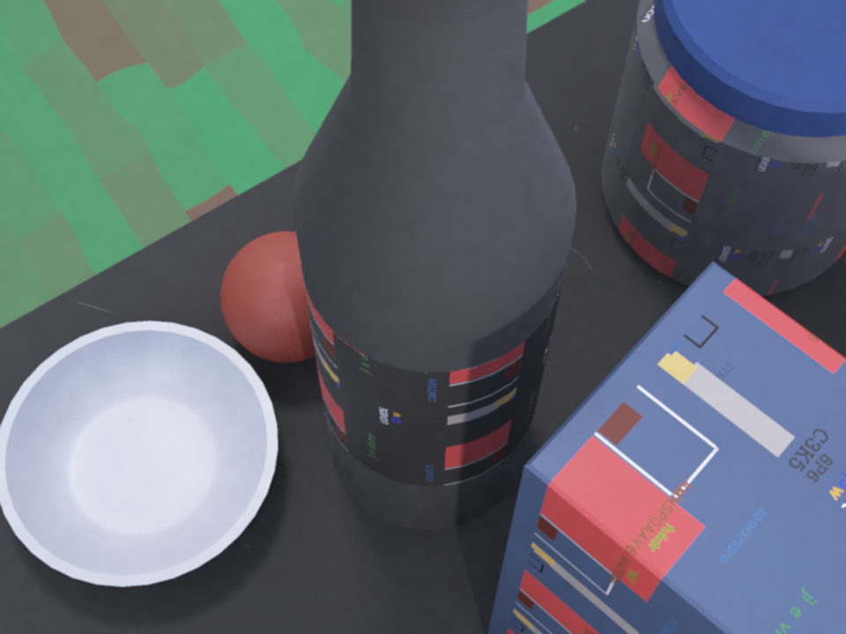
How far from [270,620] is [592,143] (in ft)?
0.63

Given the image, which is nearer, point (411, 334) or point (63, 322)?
point (411, 334)

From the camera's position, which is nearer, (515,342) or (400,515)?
(515,342)

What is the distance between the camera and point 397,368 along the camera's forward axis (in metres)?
0.29

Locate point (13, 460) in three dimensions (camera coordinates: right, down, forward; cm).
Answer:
(-11.9, 4.2, 38.1)

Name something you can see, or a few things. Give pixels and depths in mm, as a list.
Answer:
- bowl (137, 453): 394 mm

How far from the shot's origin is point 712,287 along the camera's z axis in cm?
25.9

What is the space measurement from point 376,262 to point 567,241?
4.2cm

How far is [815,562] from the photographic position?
0.23 metres

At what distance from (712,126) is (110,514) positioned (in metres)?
0.20

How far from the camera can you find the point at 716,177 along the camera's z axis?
14.32 inches

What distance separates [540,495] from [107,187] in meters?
1.29

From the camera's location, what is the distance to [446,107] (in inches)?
8.75

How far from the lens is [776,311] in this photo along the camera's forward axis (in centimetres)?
25.6

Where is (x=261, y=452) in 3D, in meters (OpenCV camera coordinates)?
(-0.047, 0.040, 0.384)

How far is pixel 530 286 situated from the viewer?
26.6 cm

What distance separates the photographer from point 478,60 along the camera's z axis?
0.701ft

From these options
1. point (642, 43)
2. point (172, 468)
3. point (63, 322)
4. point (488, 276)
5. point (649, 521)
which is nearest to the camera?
point (649, 521)
